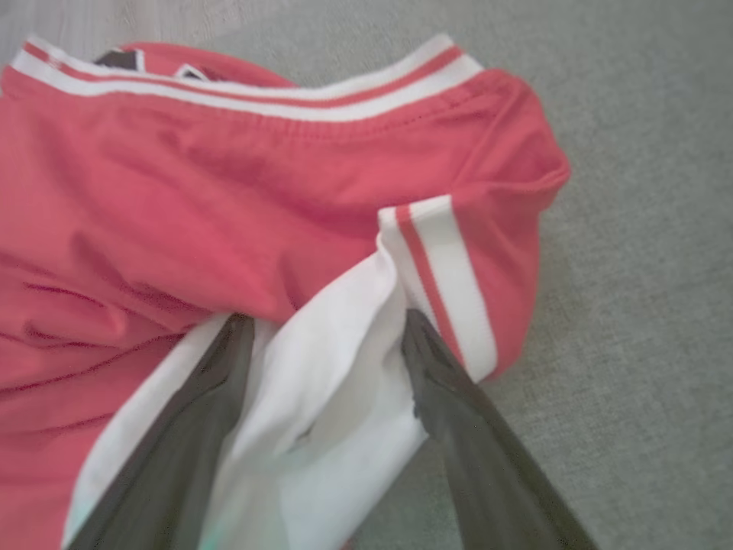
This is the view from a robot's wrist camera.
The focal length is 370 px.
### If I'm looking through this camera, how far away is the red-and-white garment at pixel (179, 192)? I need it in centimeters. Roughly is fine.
Maybe 10 cm.

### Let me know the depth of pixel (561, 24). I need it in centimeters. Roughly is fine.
I'd estimate 18 cm.

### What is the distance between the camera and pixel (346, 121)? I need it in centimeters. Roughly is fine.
The depth is 12 cm.

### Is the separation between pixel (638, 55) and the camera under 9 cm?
No.

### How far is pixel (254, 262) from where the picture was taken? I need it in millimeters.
Its depth is about 98 mm.

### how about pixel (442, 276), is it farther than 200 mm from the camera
No.

